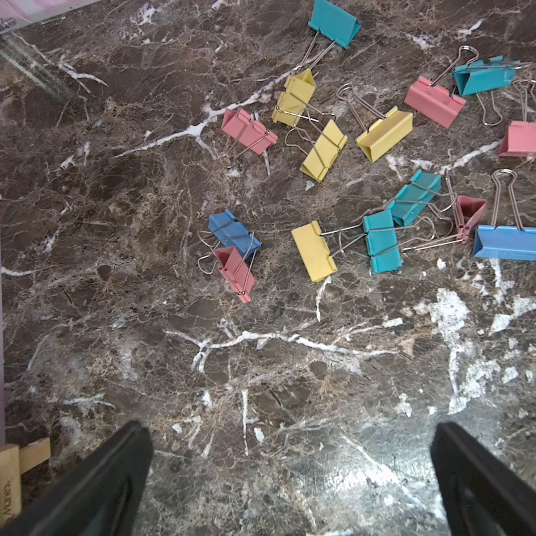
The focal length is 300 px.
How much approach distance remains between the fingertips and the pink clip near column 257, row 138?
Roughly 259 mm.

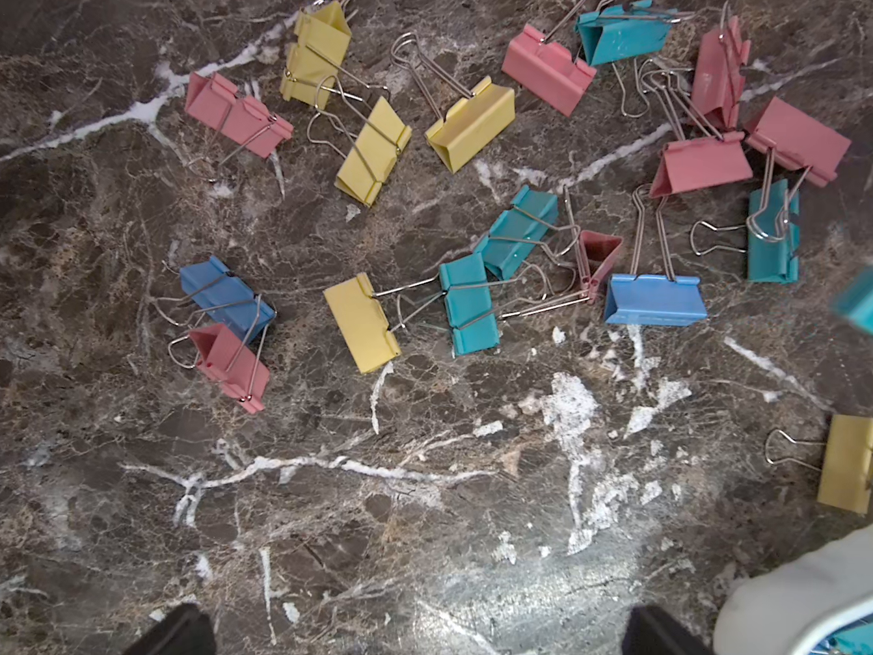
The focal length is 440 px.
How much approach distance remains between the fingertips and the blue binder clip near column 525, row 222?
Roughly 203 mm.

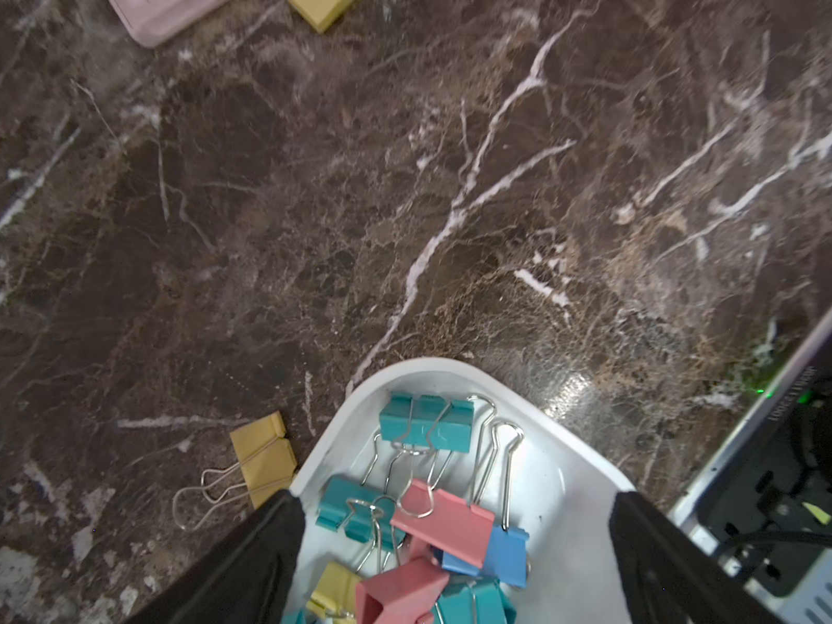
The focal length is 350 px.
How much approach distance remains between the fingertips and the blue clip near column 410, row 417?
Roughly 86 mm.

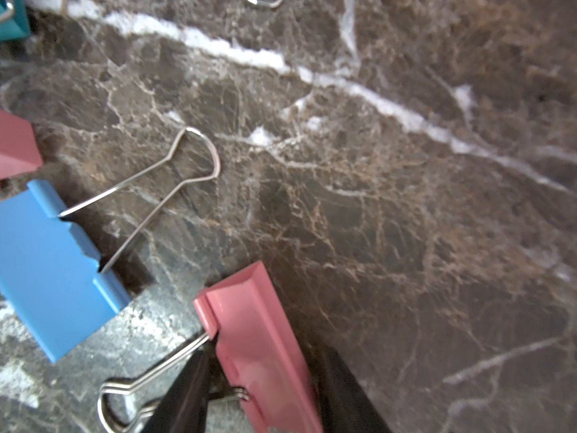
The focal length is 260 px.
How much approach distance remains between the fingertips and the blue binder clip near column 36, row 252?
Roughly 8 mm.

